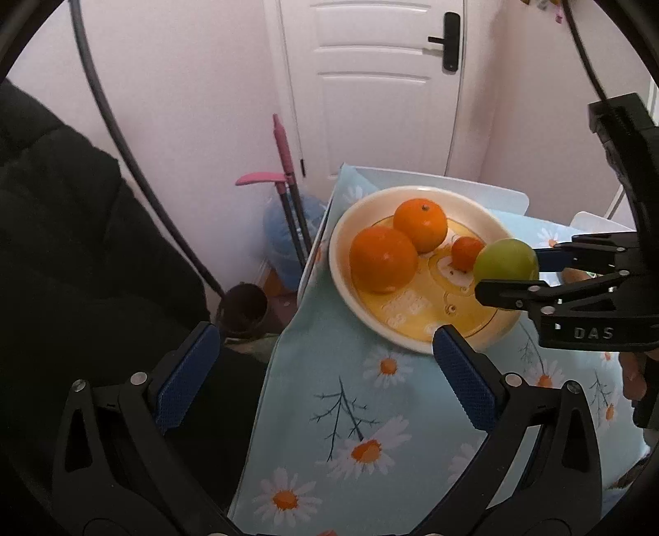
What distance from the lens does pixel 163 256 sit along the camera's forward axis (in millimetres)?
367

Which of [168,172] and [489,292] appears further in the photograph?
[168,172]

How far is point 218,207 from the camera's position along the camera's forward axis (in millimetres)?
767

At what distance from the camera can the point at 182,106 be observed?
506 mm

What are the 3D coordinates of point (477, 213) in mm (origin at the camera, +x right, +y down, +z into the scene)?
(174, -45, 256)

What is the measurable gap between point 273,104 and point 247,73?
257 mm

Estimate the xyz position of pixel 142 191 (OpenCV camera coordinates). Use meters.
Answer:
(-0.263, -0.087, 0.284)

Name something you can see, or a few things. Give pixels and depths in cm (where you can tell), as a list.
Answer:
- dark coat [62,231]
- pink-handled broom [284,165]: 43.7 cm

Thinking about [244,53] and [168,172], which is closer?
[168,172]

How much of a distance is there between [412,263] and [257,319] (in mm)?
833

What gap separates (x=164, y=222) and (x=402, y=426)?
40.3cm

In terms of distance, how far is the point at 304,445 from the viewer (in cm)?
14.9

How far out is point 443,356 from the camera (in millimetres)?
97

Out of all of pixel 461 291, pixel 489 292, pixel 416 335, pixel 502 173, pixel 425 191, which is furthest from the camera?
pixel 502 173

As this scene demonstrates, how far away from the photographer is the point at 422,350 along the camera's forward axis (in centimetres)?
16.0

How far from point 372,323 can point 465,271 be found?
125 millimetres

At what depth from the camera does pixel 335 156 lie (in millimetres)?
1239

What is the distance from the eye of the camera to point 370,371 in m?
0.186
